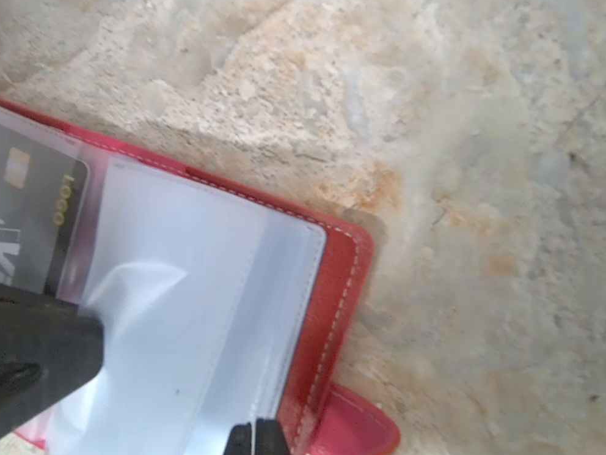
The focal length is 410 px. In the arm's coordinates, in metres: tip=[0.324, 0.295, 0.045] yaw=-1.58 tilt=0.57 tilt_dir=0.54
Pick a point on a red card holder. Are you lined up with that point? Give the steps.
Red card holder: pixel (333, 425)
Where the gripper would land: (275, 402)
Error right in the image ≈ 0.015 m
Error up in the image ≈ -0.007 m
Image right, in the arm's axes = (cos(yaw), sin(yaw)) = (cos(-1.58), sin(-1.58)) = (-0.009, -1.000)
Image up, in the arm's axes = (-sin(yaw), cos(yaw)) = (1.000, -0.009)
Move = error right · image right + error up · image up = 0.015 · (-0.009, -1.000) + (-0.007) · (1.000, -0.009) = (-0.007, -0.015) m
New position = tip + move = (0.324, 0.295) + (-0.007, -0.015) = (0.317, 0.280) m
Length of the move = √((-0.007)² + (-0.015)²) = 0.017 m
Lined up (within 0.02 m)? 0.017 < 0.02, so yes
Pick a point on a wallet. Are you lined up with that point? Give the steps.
Wallet: pixel (219, 278)
Where the gripper would land: (275, 402)
Error right in the image ≈ -0.017 m
Error up in the image ≈ 0.032 m
Image right, in the arm's axes = (cos(yaw), sin(yaw)) = (cos(-1.58), sin(-1.58)) = (-0.009, -1.000)
Image up, in the arm's axes = (-sin(yaw), cos(yaw)) = (1.000, -0.009)
Move = error right · image right + error up · image up = -0.017 · (-0.009, -1.000) + 0.032 · (1.000, -0.009) = (0.032, 0.017) m
New position = tip + move = (0.324, 0.295) + (0.032, 0.017) = (0.356, 0.312) m
Length of the move = √(0.032² + 0.017²) = 0.036 m
Lined up (within 0.02 m)? 0.036 ≥ 0.02, so no
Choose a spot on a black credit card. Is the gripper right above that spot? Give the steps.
Black credit card: pixel (15, 184)
Where the gripper would land: (275, 402)
Error right in the image ≈ -0.095 m
Error up in the image ≈ 0.060 m
Image right, in the arm's axes = (cos(yaw), sin(yaw)) = (cos(-1.58), sin(-1.58)) = (-0.009, -1.000)
Image up, in the arm's axes = (-sin(yaw), cos(yaw)) = (1.000, -0.009)
Move = error right · image right + error up · image up = -0.095 · (-0.009, -1.000) + 0.060 · (1.000, -0.009) = (0.061, 0.094) m
New position = tip + move = (0.324, 0.295) + (0.061, 0.094) = (0.385, 0.389) m
Length of the move = √(0.061² + 0.094²) = 0.112 m
Lined up (within 0.02 m)? 0.112 ≥ 0.02, so no
